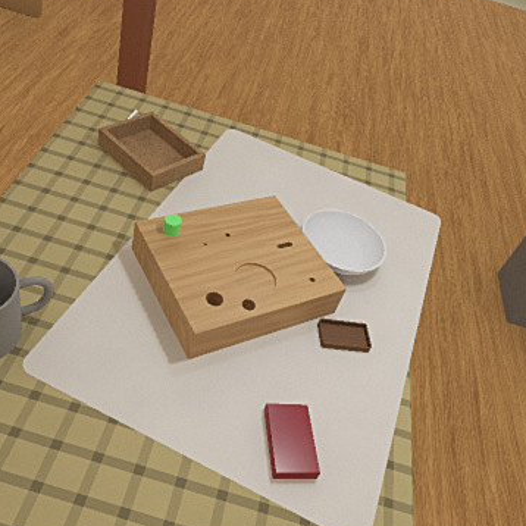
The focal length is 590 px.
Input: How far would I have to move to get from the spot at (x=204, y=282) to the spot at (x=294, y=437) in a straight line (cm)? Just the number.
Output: 20.3
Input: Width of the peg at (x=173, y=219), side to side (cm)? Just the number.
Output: 2.1
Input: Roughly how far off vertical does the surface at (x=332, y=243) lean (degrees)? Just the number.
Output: 88
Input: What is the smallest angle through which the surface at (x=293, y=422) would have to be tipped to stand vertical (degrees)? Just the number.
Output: 90
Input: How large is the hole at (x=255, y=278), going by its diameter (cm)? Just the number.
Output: 5.4
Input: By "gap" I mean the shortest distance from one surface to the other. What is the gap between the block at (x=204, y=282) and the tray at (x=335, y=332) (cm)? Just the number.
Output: 0.7
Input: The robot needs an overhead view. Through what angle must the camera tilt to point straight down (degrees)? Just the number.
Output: 46
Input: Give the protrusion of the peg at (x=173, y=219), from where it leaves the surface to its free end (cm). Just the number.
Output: 2.0
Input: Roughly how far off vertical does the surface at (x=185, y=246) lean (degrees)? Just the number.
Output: 90
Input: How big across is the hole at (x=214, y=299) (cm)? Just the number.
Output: 2.1
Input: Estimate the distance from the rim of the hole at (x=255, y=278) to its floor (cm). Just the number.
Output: 0.4
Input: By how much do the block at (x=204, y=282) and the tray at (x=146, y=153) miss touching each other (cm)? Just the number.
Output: 10.2
